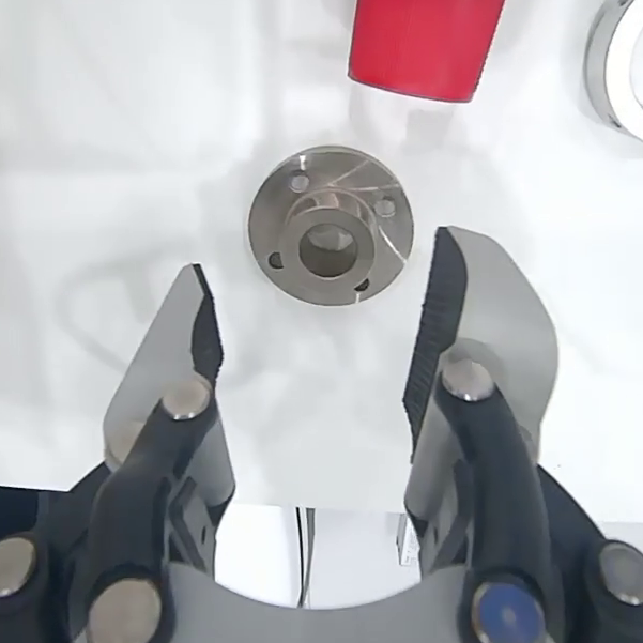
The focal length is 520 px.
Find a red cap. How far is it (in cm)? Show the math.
Position in the image: (427, 21)
Edge pixels: (356, 14), (491, 42)
Apparent size = sqrt((491 - 356)^2 + (42 - 14)^2) = 138 px
Actual size: about 3.2 cm
Distance from the camera = focal length * actual size / apparent size = 520 * 3.2 / 138 = 12.1 cm
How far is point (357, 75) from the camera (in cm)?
12.4
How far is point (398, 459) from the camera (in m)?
0.232
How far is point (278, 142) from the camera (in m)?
0.176
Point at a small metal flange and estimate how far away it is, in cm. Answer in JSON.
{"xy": [331, 227], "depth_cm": 17.7}
